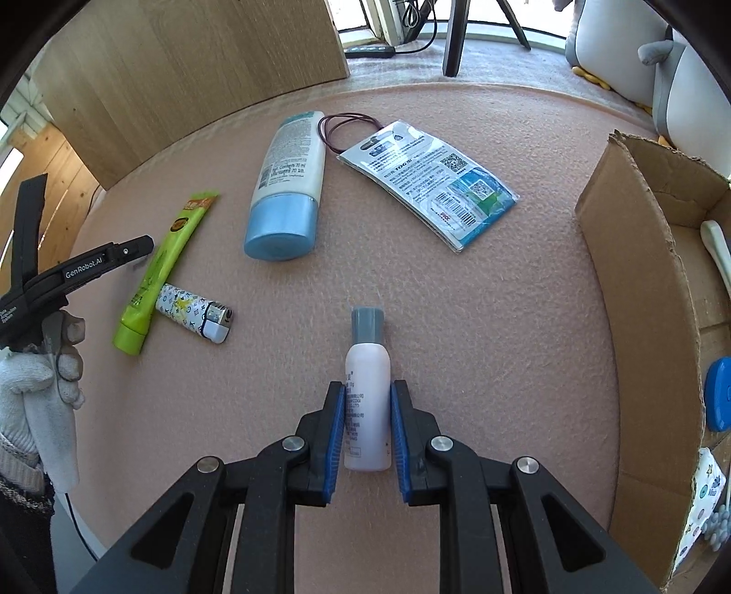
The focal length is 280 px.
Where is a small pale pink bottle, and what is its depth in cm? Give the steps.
Pixel: (368, 361)
Edge pixels: (346, 389), (390, 389)
Size in the image = 390 - 346 = 44 px
True size: about 1.8 cm
Depth = focal length * true size / size in the image = 280 * 1.8 / 44 = 11.5 cm
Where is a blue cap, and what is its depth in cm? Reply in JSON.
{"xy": [281, 225], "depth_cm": 13.9}
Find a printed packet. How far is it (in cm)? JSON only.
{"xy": [430, 178], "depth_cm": 14.8}
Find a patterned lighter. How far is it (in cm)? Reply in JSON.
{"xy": [194, 313], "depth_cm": 15.7}
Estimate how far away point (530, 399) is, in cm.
11.0
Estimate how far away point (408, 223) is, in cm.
15.1
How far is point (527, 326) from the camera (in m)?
0.12
